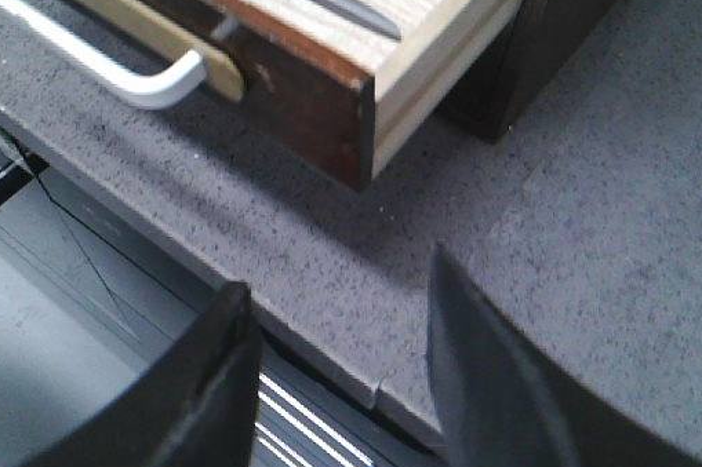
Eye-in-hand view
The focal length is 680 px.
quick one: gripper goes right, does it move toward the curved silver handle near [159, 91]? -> No.
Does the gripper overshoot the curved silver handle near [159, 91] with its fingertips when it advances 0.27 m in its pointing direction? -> Yes.
